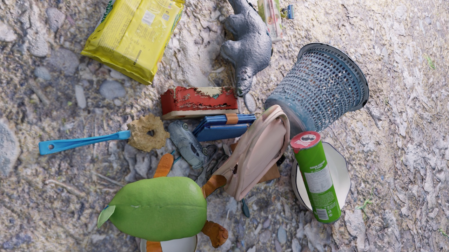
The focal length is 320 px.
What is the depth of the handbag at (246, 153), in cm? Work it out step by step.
Opposite edges: (286, 116), (224, 189)
Physical span across the line of sight ~ 20.3 cm
Span in the image = sqrt((286 - 224)**2 + (189 - 116)**2) = 96 px
Distance from the camera = focal length * physical span / span in the image = 320 * 20.3 / 96 = 67.7 cm
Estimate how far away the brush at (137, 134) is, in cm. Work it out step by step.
Opposite edges: (39, 153), (163, 122)
Physical span across the line of sight ~ 26.2 cm
Span in the image = sqrt((163 - 39)**2 + (153 - 122)**2) = 128 px
Distance from the camera = focal length * physical span / span in the image = 320 * 26.2 / 128 = 65.5 cm
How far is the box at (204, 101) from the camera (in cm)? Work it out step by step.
Opposite edges: (160, 104), (236, 98)
Physical span across the line of sight ~ 17.6 cm
Span in the image = sqrt((236 - 160)**2 + (104 - 98)**2) = 76 px
Distance from the camera = focal length * physical span / span in the image = 320 * 17.6 / 76 = 74.1 cm
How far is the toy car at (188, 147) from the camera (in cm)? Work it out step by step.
Opposite edges: (171, 123), (203, 165)
Physical span across the line of sight ~ 12.1 cm
Span in the image = sqrt((203 - 171)**2 + (165 - 123)**2) = 53 px
Distance from the camera = focal length * physical span / span in the image = 320 * 12.1 / 53 = 73.1 cm
